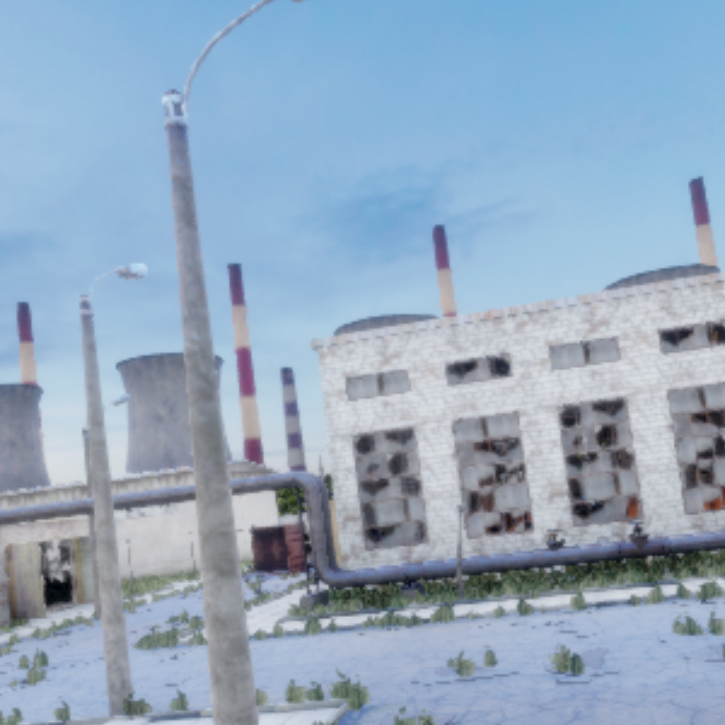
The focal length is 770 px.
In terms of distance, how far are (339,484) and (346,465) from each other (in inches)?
35.9

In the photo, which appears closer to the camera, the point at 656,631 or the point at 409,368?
the point at 656,631

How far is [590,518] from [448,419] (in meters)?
9.32

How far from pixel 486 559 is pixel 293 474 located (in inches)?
319

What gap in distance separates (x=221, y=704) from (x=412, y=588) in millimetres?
20401

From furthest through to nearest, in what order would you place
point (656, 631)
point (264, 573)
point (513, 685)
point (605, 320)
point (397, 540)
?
point (264, 573)
point (397, 540)
point (605, 320)
point (656, 631)
point (513, 685)

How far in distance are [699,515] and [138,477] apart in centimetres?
4262

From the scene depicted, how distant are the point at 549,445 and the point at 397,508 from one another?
15437mm

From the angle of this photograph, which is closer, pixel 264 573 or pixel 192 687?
pixel 192 687

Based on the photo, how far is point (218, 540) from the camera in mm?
8853

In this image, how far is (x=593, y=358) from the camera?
4684 centimetres

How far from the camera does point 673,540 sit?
85.3 feet

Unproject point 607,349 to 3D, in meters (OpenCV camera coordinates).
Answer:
(14.67, -0.59, 45.08)

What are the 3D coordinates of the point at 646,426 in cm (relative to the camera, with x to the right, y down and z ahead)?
(1179, 276, 3095)

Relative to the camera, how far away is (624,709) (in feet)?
38.1

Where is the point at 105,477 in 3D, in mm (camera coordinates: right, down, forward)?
(-5396, 2538, 16724)

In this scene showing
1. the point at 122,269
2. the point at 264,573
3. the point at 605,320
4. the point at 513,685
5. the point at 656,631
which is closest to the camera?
the point at 513,685

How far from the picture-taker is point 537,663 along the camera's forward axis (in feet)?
50.9

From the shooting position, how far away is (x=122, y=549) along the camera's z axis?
59.5 meters

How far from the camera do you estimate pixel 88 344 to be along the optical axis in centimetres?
1727

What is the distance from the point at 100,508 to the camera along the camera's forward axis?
1654 cm

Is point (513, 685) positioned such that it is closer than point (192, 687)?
Yes

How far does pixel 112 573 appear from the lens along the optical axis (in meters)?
16.3
